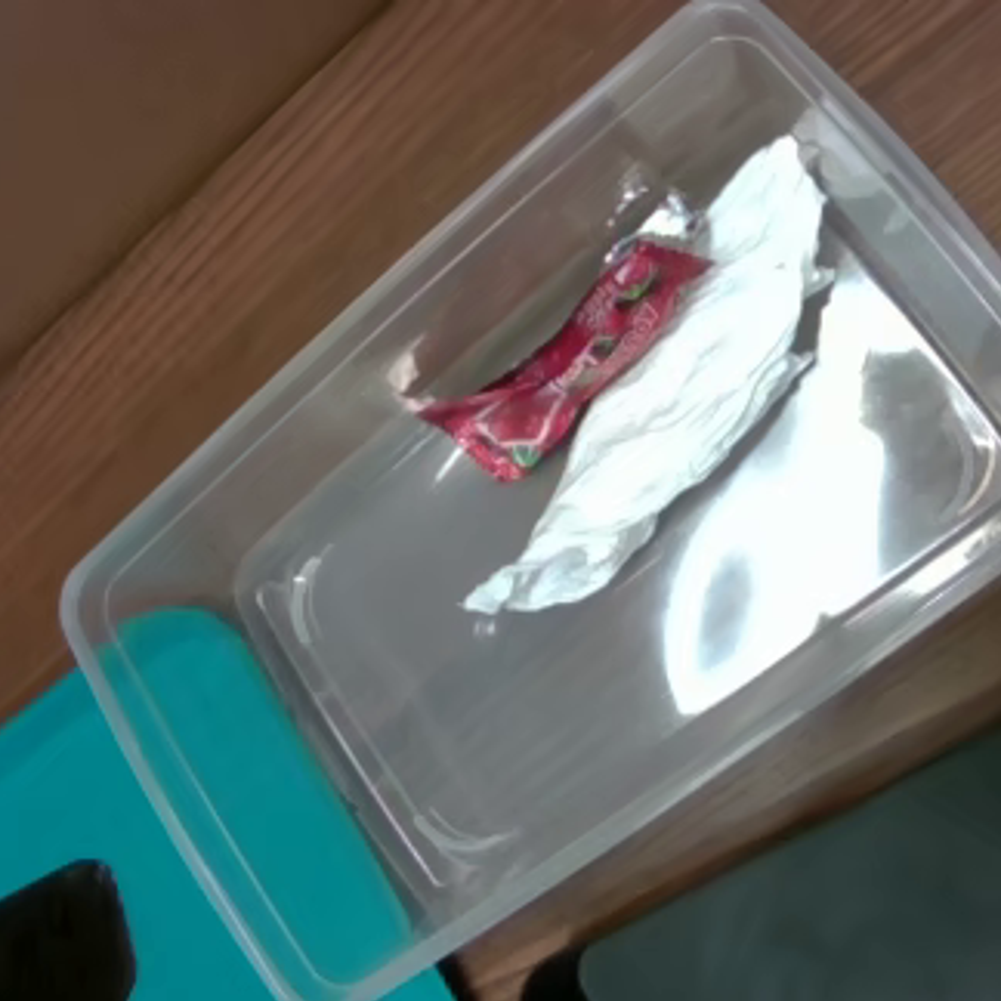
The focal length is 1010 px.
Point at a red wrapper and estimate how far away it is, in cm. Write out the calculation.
Pixel: (505, 421)
Opposite edges: (464, 449), (704, 260)
Apparent span = sqrt((704 - 464)**2 + (449 - 260)**2) = 305 px
Actual span ~ 11.8 cm
Distance from the camera = focal length * actual span / apparent span = 1010 * 11.8 / 305 = 39.1 cm
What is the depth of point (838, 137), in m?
0.296
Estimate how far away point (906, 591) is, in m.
0.373
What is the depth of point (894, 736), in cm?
37.7
